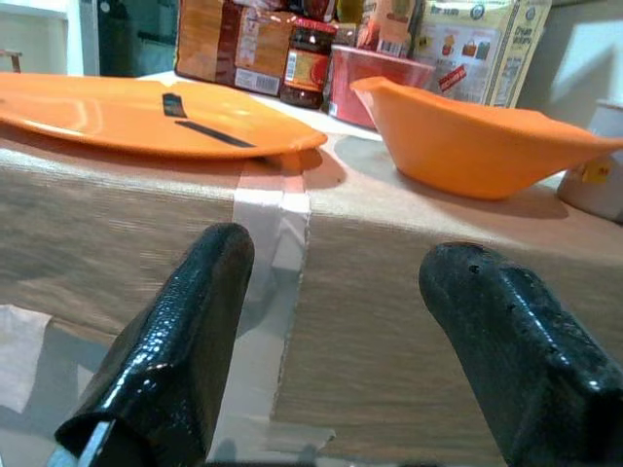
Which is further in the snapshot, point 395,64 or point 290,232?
point 395,64

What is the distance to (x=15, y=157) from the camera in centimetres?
18.7

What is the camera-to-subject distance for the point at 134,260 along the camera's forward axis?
7.85 inches

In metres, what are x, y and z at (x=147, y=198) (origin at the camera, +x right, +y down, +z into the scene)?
(-0.082, -0.015, 0.189)

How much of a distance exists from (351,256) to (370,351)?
2.92 inches

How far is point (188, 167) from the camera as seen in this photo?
0.22 metres

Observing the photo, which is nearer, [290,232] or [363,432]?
[290,232]

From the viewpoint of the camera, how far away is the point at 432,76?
0.58 meters

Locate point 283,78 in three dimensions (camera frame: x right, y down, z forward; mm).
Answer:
(-50, -225, 577)

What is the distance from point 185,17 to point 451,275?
617 mm

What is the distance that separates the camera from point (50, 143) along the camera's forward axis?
0.21 m

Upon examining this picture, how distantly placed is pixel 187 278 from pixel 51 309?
0.649 ft

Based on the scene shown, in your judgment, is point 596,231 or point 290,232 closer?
point 290,232

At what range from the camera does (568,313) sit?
0.07m

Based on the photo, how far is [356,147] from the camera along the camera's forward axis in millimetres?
371

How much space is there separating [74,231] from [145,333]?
0.17 m

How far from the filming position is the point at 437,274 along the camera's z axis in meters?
0.10

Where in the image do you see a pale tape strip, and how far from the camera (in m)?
(277, 253), 0.209 m
